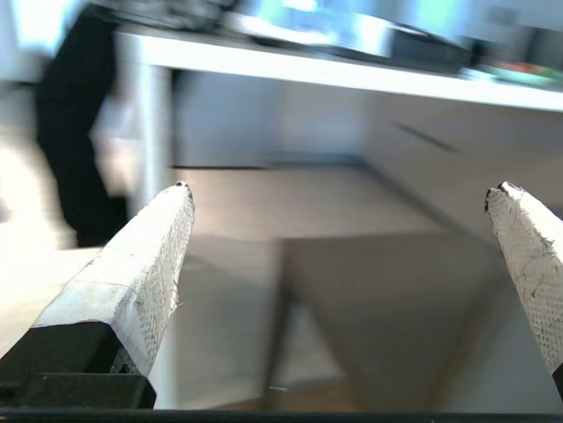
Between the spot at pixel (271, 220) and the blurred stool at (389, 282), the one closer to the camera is the blurred stool at (389, 282).
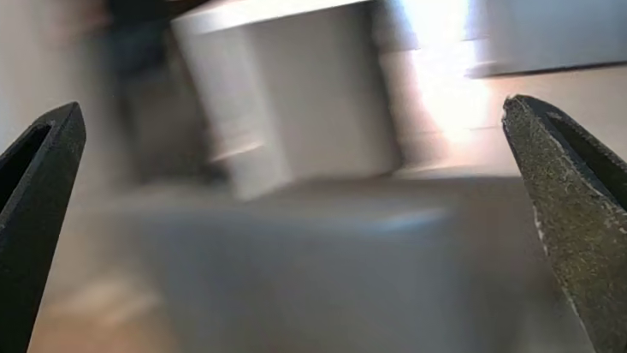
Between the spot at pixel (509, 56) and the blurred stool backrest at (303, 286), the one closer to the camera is the blurred stool backrest at (303, 286).
